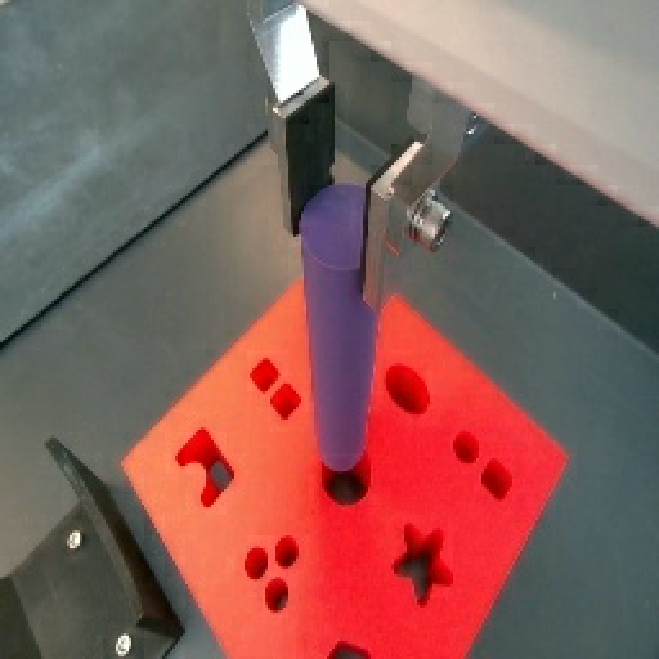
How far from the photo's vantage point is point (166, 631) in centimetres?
26.2

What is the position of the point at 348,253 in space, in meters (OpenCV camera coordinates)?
(0.009, -0.020, 0.140)

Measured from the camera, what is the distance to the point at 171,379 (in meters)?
0.375

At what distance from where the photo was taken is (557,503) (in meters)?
0.318

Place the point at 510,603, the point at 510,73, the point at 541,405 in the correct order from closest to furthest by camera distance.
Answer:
the point at 510,73, the point at 510,603, the point at 541,405

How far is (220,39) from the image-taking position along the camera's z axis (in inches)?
19.49

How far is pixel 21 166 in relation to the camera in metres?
0.399

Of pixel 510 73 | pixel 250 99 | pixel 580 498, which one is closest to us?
pixel 510 73

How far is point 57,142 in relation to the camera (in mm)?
416

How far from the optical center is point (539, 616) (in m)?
0.284

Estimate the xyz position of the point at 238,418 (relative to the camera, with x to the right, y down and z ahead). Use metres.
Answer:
(-0.064, 0.051, 0.304)

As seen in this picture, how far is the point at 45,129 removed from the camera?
0.410 meters

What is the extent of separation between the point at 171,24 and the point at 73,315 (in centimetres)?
27.6

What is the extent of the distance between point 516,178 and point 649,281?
0.132 metres

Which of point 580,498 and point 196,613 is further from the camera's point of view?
point 580,498

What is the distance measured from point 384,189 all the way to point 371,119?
1.388 ft

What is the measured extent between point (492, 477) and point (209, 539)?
0.203m

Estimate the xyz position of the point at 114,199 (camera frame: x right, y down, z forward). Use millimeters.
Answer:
(-229, -108, 441)

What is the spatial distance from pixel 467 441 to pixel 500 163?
0.221m

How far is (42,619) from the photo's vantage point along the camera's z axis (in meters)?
0.288

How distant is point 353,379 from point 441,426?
14.1 cm

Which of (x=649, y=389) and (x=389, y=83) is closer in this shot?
(x=649, y=389)
